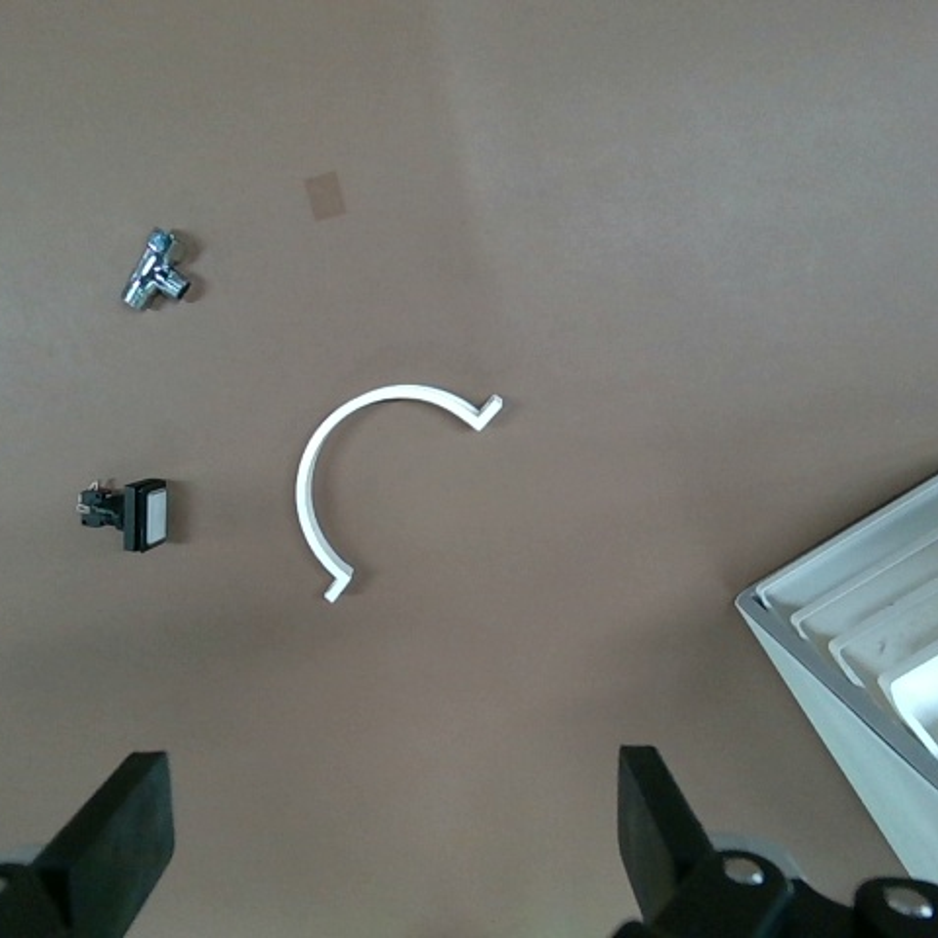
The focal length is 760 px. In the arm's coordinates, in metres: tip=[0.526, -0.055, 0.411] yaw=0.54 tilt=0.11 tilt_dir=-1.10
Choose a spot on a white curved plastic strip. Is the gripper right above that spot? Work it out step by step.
White curved plastic strip: pixel (475, 419)
Going straight down, the gripper lands at: (436, 448)
Error right in the image ≈ 0.029 m
Error up in the image ≈ 0.023 m
Image right, in the arm's axes = (cos(yaw), sin(yaw)) = (cos(0.54), sin(0.54)) = (0.858, 0.514)
Image up, in the arm's axes = (-sin(yaw), cos(yaw)) = (-0.514, 0.858)
Move = error right * image right + error up * image up = 0.029 * (0.858, 0.514) + 0.023 * (-0.514, 0.858) = (0.013, 0.035) m
New position = tip + move = (0.526, -0.055) + (0.013, 0.035) = (0.539, -0.020) m
Distance to move = sqrt(0.013^2 + 0.035^2) = 0.037 m
Lined up (within 0.02 m)? 0.037 >= 0.02, so no
